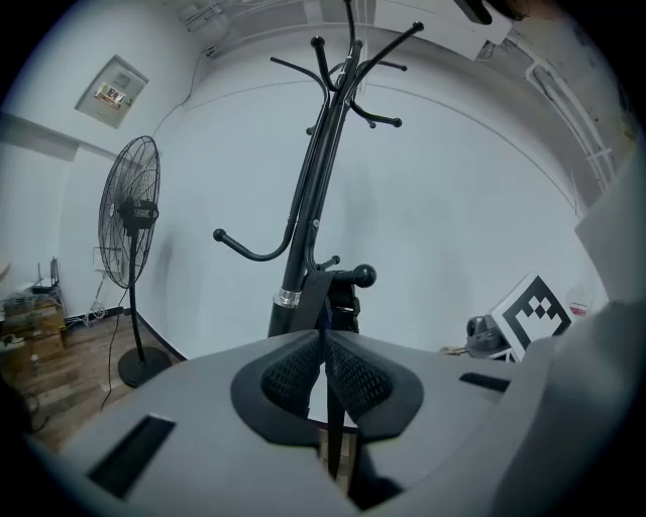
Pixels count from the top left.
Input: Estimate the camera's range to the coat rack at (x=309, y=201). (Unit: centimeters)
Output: 22.4 centimeters.
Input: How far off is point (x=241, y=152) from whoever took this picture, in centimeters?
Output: 74.0 centimeters.
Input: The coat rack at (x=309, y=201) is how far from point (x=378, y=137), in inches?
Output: 29.4 inches.
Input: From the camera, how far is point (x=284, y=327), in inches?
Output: 9.0 inches.
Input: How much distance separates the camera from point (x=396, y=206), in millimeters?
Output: 635 millimeters.
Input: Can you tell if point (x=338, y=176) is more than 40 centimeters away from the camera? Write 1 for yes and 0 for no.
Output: 1
